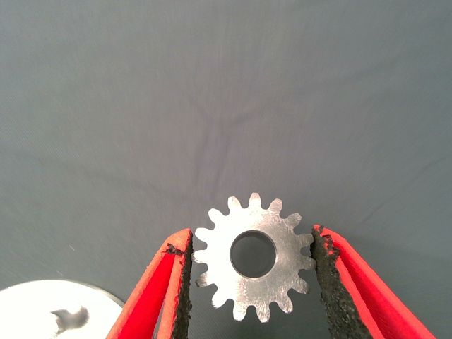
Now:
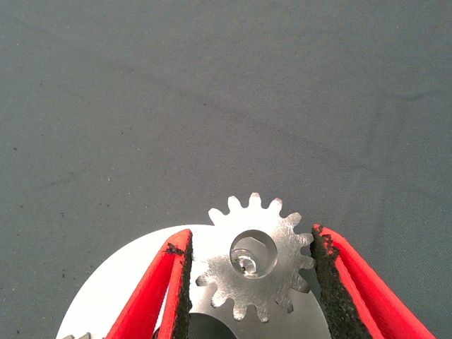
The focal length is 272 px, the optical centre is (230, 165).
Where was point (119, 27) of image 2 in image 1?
out of view
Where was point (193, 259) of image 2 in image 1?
moved
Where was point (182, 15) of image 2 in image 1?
[16, 73]
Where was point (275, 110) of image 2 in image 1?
[111, 157]
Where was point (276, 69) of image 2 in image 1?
[111, 115]
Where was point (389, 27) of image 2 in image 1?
[218, 53]
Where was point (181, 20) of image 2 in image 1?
[15, 78]
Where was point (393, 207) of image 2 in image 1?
hidden
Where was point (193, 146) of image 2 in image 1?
[37, 206]
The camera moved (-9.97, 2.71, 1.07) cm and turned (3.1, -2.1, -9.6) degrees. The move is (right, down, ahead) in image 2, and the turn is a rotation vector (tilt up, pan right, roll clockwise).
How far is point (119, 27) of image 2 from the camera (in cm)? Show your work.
Match in image 1: out of view, so can't triangulate
Depth by eye: about 18.9 cm
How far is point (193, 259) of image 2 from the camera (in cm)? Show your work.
Match in image 1: it moved, so can't triangulate
Depth by eye: about 8.7 cm
